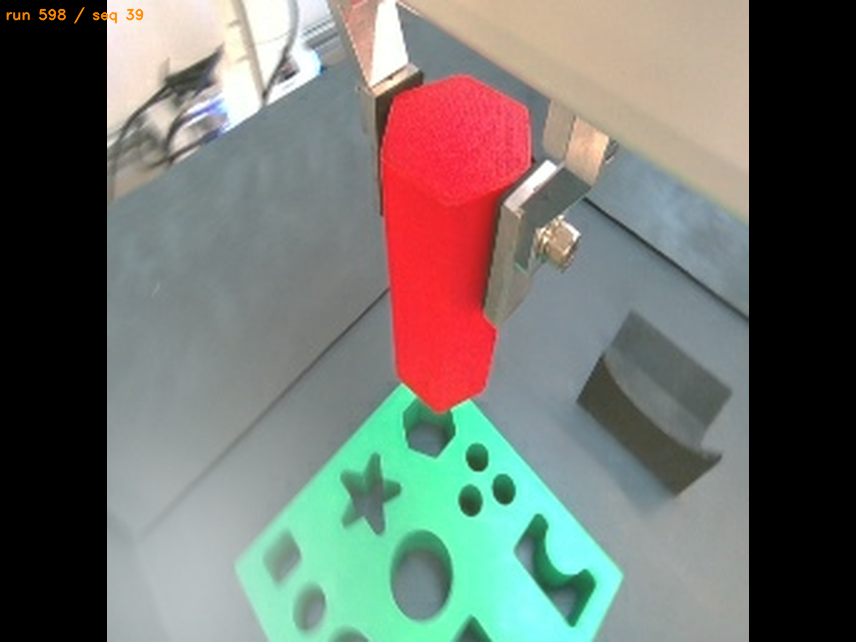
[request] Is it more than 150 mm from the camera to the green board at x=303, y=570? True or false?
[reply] true
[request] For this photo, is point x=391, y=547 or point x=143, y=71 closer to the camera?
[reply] point x=391, y=547
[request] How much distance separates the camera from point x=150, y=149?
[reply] about 643 mm
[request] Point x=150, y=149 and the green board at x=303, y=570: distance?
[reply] about 602 mm
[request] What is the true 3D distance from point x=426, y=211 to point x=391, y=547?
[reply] about 274 mm
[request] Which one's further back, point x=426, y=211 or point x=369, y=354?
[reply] point x=369, y=354
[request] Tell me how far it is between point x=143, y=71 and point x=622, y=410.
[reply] about 817 mm
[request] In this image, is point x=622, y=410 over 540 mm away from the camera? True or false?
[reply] false
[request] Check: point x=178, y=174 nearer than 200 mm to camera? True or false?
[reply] false
